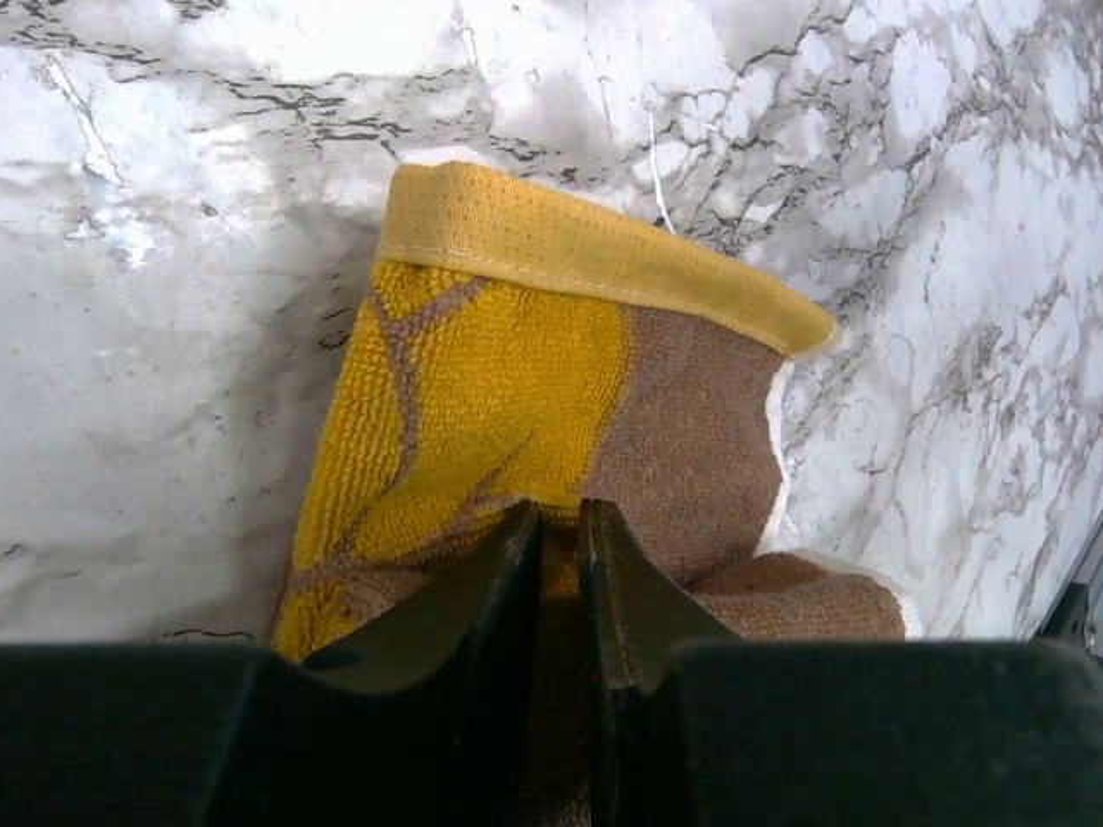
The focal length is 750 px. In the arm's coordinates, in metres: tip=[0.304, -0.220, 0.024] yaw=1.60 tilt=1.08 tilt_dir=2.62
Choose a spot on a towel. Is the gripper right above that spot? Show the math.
Towel: pixel (569, 352)
Going straight down, the gripper lands at: (551, 514)
Gap right in the image ≈ -0.003 m
Gap up in the image ≈ 0.031 m
Image right, in the arm's axes = (cos(yaw), sin(yaw)) = (cos(1.60), sin(1.60)) = (-0.029, 1.000)
Image up, in the arm's axes = (-sin(yaw), cos(yaw)) = (-1.000, -0.029)
Move = gap right * image right + gap up * image up = -0.003 * (-0.029, 1.000) + 0.031 * (-1.000, -0.029) = (-0.031, -0.004) m
New position = tip + move = (0.304, -0.220) + (-0.031, -0.004) = (0.273, -0.224) m
Distance to move = sqrt((-0.031)^2 + (-0.004)^2) = 0.031 m
Lined up (within 0.02 m)? 0.031 >= 0.02, so no
